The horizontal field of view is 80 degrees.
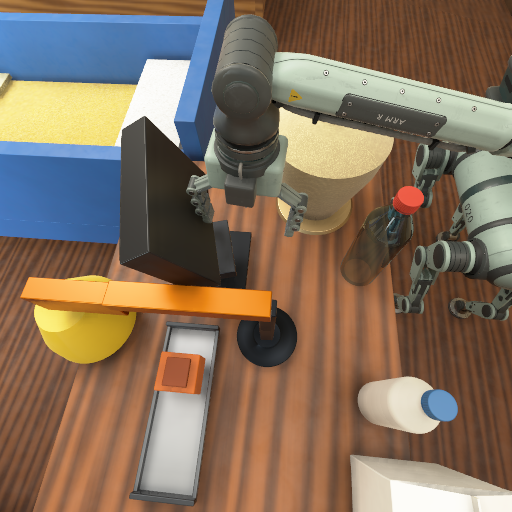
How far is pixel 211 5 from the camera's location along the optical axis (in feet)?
2.96

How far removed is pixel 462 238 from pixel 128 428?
1635 mm

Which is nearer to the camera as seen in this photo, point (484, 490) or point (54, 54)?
point (484, 490)

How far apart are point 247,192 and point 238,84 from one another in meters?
0.11

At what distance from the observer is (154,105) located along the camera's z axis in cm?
110.5

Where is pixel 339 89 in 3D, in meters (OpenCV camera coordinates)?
(0.065, -0.129, 0.236)

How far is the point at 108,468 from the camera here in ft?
1.65

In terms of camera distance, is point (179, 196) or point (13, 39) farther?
point (13, 39)

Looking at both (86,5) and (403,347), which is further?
(86,5)

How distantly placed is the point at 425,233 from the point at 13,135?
1.89 m

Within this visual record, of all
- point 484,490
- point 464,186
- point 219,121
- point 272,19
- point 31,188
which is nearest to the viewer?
point 219,121

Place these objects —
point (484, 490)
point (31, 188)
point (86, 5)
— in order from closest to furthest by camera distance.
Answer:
1. point (484, 490)
2. point (31, 188)
3. point (86, 5)

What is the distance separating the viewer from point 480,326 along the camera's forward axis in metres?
1.33

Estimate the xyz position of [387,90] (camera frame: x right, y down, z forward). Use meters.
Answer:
(0.103, -0.129, 0.237)

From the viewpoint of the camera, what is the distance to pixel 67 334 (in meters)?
0.49

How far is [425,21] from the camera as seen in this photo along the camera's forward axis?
2.29 metres

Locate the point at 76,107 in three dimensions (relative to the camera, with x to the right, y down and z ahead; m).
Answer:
(-0.760, -0.629, 1.288)

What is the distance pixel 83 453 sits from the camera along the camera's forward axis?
0.51m

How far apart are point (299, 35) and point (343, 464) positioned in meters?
2.66

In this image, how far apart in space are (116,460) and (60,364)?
3.317 ft

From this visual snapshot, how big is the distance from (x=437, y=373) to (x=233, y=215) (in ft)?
3.70

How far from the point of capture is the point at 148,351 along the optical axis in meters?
0.58

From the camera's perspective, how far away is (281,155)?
316 mm
